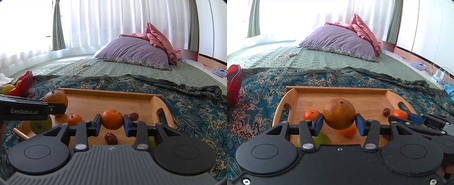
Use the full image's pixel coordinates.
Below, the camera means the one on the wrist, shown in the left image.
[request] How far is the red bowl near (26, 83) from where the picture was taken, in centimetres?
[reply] approximately 35.0 cm
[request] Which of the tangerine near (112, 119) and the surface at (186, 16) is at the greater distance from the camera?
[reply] the surface at (186, 16)
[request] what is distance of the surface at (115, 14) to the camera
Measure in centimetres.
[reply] approximately 127.3 cm
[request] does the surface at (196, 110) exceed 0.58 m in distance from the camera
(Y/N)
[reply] N
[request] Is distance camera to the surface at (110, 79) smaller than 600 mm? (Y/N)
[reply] Y
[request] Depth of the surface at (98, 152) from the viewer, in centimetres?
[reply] approximately 5.2 cm
